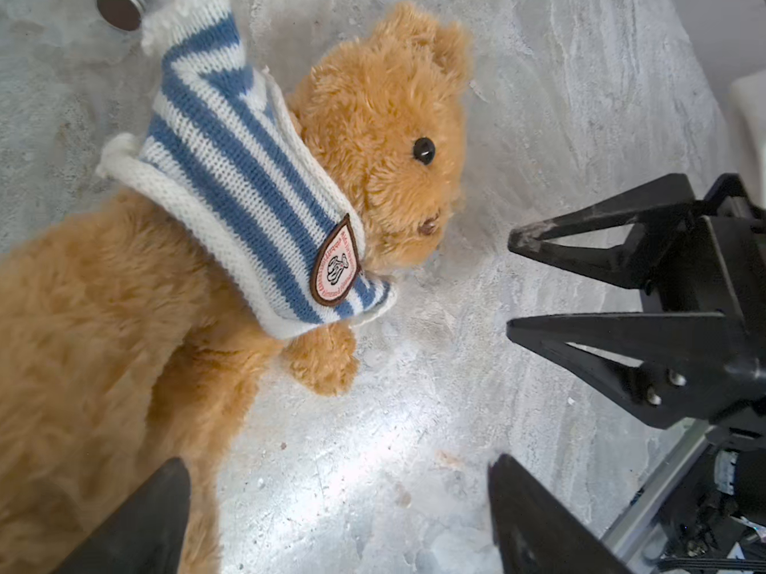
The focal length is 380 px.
- You're looking through the wrist camera. How would you move to aim straight at the small silver cylinder?
- Left by 12.5 centimeters, up by 11.3 centimeters
- Check the distance from my fingertips to the blue-and-white striped shirt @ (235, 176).
- Roughly 9.5 centimeters
